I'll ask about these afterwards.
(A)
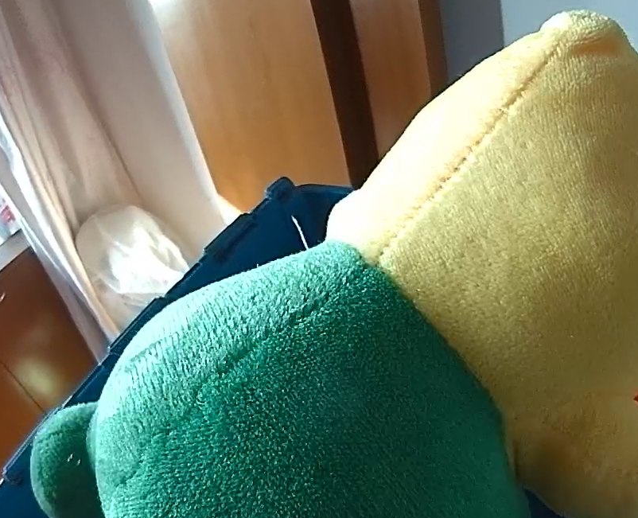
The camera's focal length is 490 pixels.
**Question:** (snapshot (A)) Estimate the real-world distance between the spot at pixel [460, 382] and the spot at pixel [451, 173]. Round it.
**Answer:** approx 4cm

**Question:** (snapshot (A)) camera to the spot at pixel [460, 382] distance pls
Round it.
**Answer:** Roughly 8cm.

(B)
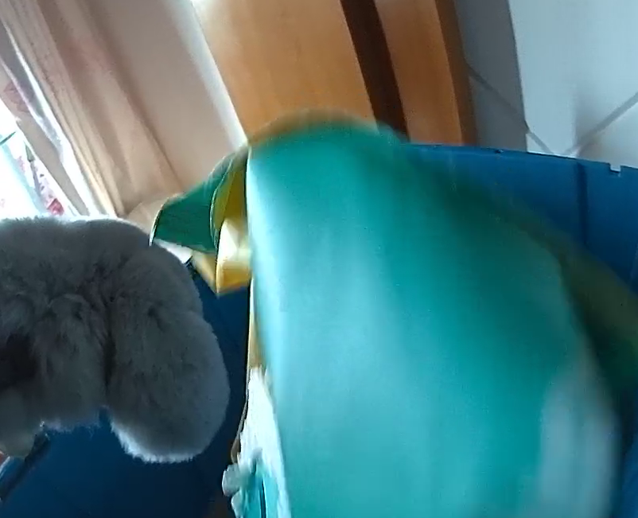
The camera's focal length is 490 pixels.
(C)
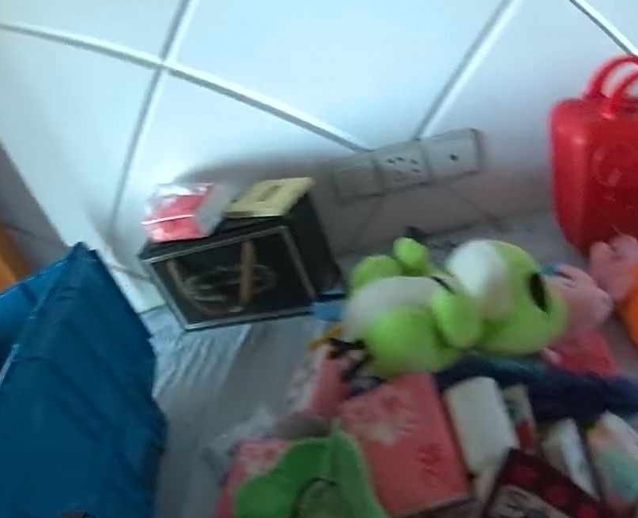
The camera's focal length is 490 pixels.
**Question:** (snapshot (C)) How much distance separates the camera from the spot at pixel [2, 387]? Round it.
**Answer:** Estimated at 35cm.

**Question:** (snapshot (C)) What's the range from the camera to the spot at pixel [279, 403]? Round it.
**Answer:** Estimated at 63cm.

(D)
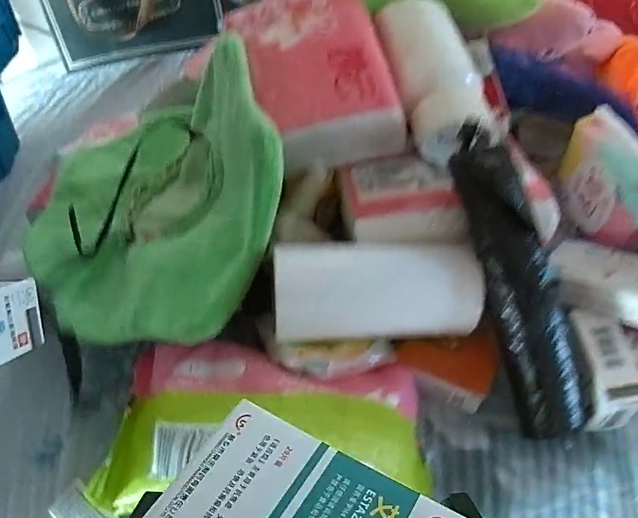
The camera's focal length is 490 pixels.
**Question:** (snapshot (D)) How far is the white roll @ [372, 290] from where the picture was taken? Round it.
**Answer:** It's roughly 23cm from the lens.

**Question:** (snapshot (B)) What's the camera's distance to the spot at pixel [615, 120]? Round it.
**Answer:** I'd estimate 59cm.

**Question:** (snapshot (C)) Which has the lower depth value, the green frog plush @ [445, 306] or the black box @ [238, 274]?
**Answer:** That's the green frog plush.

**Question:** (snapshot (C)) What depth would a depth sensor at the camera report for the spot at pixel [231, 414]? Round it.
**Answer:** It's roughly 65cm from the lens.

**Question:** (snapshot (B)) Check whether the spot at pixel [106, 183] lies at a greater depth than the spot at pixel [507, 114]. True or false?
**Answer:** true

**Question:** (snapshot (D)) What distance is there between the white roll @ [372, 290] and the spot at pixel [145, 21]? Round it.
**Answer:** Roughly 54cm in a straight line.

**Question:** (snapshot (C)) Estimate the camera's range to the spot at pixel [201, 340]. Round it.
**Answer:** Looks like 83cm.

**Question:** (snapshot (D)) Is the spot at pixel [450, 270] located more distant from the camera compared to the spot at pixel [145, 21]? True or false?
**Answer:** false

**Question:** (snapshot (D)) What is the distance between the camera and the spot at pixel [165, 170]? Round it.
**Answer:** It's 33cm away.

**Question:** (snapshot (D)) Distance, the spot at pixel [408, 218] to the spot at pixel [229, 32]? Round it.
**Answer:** Just about 16cm.

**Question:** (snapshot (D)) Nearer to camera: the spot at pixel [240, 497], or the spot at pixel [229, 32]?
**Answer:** Going with the spot at pixel [240, 497].

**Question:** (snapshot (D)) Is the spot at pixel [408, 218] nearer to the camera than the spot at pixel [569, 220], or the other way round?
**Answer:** I'd say the spot at pixel [408, 218].

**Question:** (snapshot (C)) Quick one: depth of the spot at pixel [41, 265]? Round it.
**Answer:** Estimated at 90cm.

